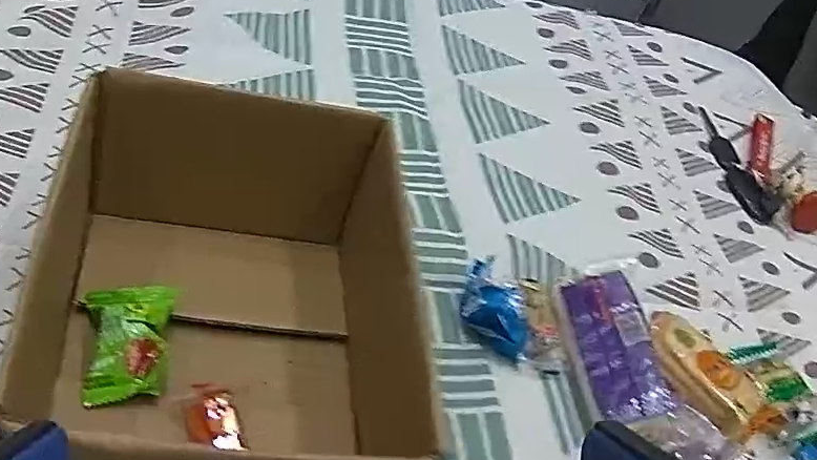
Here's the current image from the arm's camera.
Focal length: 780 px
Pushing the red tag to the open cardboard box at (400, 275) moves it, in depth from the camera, closer
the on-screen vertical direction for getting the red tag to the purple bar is down
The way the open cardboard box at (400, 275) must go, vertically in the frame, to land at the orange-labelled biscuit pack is down.
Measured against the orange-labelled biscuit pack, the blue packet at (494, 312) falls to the left in the image.
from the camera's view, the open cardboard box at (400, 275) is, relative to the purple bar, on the left.
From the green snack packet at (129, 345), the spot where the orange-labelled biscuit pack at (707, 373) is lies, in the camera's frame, 32.2 centimetres to the right, 3.1 centimetres down and 6.9 centimetres forward.
